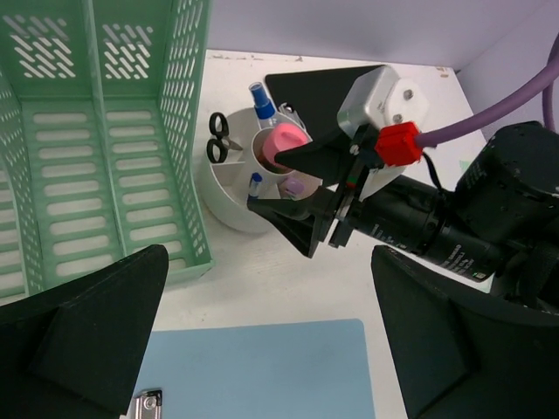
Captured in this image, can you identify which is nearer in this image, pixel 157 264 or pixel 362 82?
pixel 157 264

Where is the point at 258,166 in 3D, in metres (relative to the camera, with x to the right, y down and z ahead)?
(-0.025, -0.053, 0.378)

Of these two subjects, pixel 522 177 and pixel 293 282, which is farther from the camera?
pixel 293 282

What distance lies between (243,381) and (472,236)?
0.312m

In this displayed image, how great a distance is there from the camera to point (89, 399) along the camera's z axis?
0.297ft

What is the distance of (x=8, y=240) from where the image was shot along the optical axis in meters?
0.359

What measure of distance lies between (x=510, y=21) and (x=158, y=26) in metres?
0.746

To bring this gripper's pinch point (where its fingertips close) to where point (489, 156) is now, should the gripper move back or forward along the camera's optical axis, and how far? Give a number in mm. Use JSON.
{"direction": "forward", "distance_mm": 44}

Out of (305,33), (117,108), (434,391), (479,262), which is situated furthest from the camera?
(305,33)

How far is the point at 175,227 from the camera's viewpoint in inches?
17.14

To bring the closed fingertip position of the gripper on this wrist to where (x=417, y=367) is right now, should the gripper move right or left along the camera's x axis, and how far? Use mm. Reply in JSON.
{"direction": "right", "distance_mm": 46}

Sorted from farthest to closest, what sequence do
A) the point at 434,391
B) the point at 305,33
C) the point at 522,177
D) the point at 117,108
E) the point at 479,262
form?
the point at 305,33
the point at 117,108
the point at 479,262
the point at 522,177
the point at 434,391

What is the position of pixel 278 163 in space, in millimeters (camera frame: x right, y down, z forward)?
(-4, -51, 349)

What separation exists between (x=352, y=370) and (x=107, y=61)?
0.497 meters

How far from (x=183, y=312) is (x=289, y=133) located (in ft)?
0.805

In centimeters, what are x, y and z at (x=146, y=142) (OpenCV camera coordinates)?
(-18.1, -9.5, 45.5)

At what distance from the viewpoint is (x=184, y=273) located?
349 millimetres

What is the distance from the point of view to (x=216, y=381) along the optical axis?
399mm

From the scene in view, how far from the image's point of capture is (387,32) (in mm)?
639

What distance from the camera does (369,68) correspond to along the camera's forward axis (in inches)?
27.34

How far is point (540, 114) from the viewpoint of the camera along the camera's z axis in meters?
0.725

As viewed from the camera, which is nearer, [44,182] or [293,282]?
[44,182]

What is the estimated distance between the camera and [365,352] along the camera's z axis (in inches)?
19.25

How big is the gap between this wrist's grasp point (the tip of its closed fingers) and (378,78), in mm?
117

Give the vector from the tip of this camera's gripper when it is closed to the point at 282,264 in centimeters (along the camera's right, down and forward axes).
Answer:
(0.7, 5.5, 33.1)

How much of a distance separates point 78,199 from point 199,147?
16.6 cm

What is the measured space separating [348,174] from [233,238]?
0.260m
